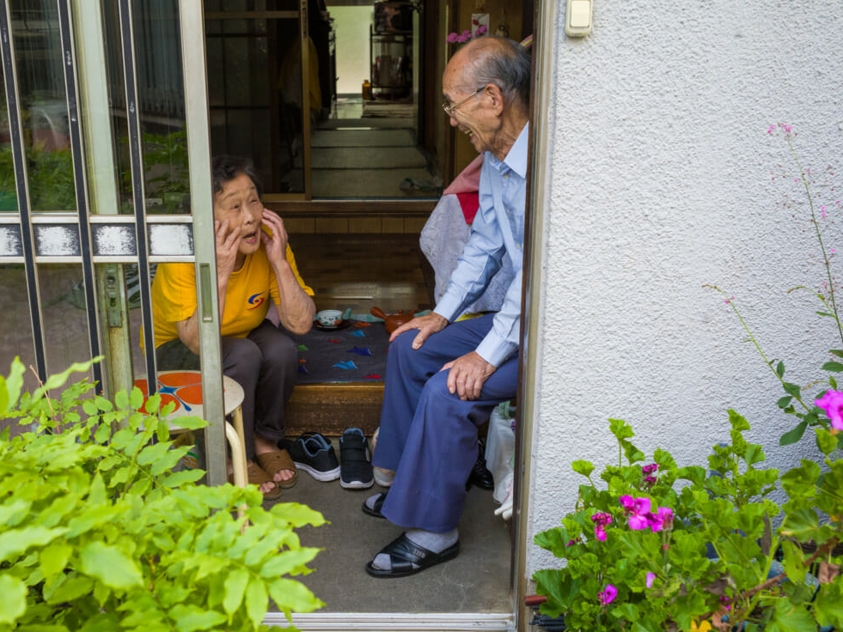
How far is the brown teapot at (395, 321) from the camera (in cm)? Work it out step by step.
Edges: (370, 312), (414, 316)
True size parallel to the image plane: about 19.5 cm
Size in pixels = sqrt((414 - 370)^2 + (316 - 312)^2) = 44 px
Focal length: about 780 px
Distance from the camera = focal length * true size / size in pixels = 780 * 19.5 / 44 = 345.7 cm
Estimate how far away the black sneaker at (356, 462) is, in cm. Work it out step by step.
Edges: (356, 427), (357, 489)
True size parallel to the image plane: about 20.8 cm
Size in pixels = sqrt((357 - 356)^2 + (489 - 427)^2) = 62 px
Distance from the camera = focal length * true size / size in pixels = 780 * 20.8 / 62 = 261.7 cm
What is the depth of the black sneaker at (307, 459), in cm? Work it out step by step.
Edges: (302, 435), (333, 480)
True size parallel to the image plane: about 19.2 cm
Size in pixels = sqrt((333 - 302)^2 + (480 - 435)^2) = 55 px
Distance from the camera = focal length * true size / size in pixels = 780 * 19.2 / 55 = 272.3 cm
